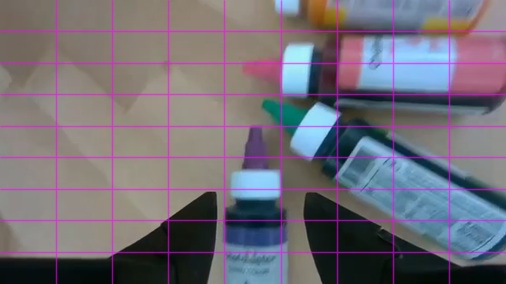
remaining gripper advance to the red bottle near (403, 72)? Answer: 3.4 centimeters
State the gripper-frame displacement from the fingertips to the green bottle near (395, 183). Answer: 6.1 centimeters to the right / 0.3 centimeters up / 1.4 centimeters forward
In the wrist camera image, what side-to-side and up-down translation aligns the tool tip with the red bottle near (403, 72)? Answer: 6.6 centimeters to the right / 4.9 centimeters up
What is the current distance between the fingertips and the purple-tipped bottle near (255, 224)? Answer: 2.5 centimeters
